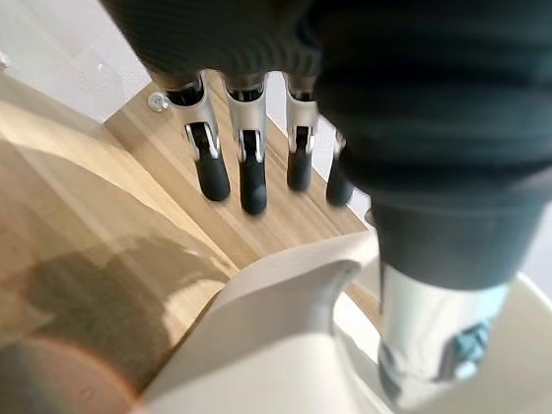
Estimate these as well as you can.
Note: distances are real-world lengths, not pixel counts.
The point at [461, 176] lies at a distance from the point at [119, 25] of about 2.9 inches.
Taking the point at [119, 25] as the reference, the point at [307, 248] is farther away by 1.8 inches.
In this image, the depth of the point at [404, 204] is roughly 2.0 inches.
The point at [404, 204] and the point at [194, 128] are 3.4 inches apart.
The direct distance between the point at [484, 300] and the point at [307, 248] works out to 2.4 inches.
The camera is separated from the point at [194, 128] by 4.5 inches.
